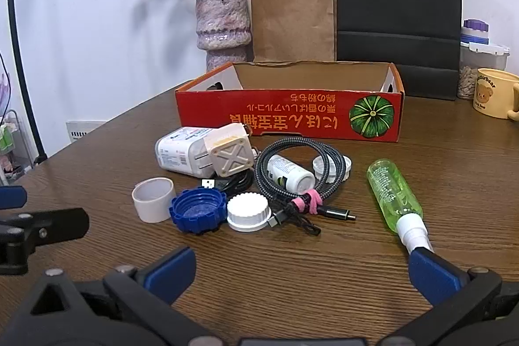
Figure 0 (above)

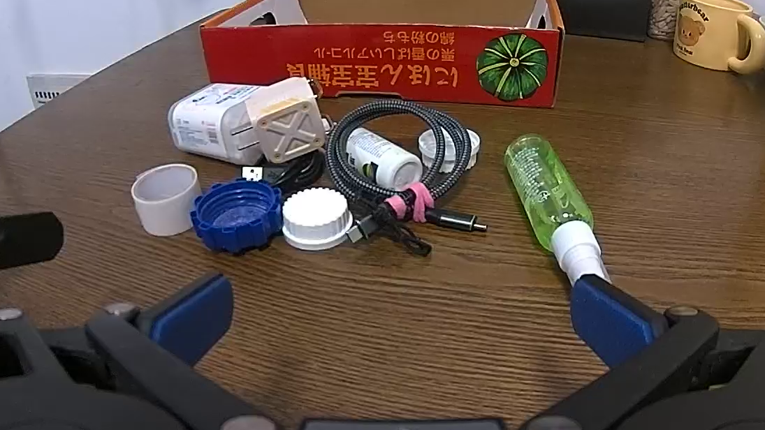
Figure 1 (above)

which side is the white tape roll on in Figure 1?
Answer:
left
